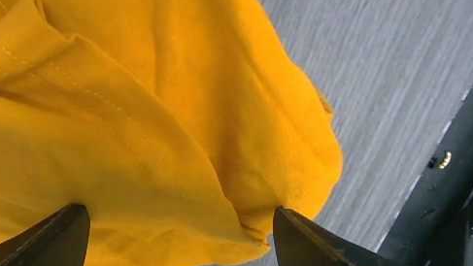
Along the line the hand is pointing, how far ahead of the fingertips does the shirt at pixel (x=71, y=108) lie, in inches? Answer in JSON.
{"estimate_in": 0.5}

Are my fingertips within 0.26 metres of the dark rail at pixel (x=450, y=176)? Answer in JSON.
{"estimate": true}

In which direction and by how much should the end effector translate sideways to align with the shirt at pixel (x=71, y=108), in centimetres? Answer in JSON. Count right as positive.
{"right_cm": -3.4}

